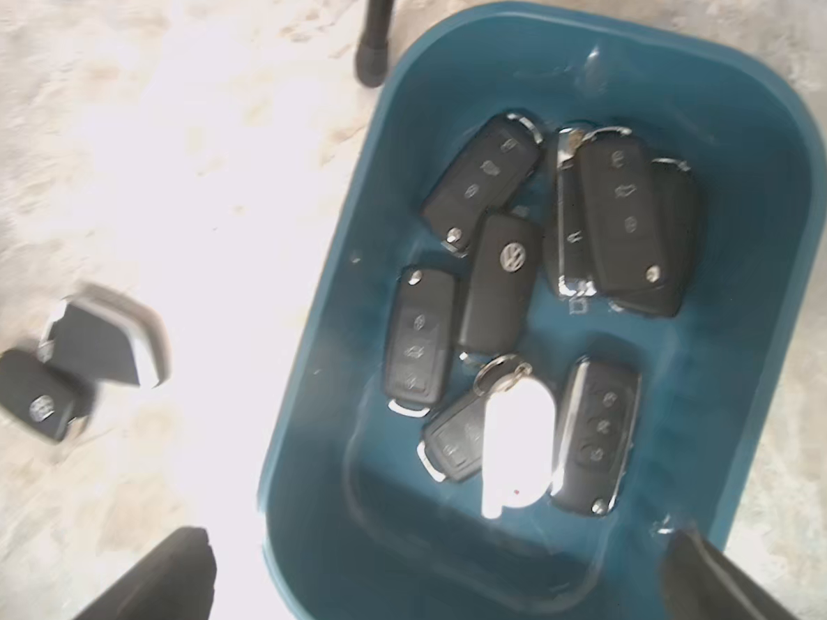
**Question:** Would a 0.07 meters slot accommodate the black VW key near (426, 291) widthwise? (yes/no)
**Answer:** Yes.

**Question:** Would a 0.054 meters slot accommodate the car key near (496, 160) widthwise? (yes/no)
**Answer:** Yes.

**Question:** Please tell me how long the car key near (496, 160) is. Answer in m. Leave out the unit.
**Answer:** 0.071

**Question:** distance from camera to the car key near (496, 160) in m? Leave out the unit.
**Answer:** 0.232

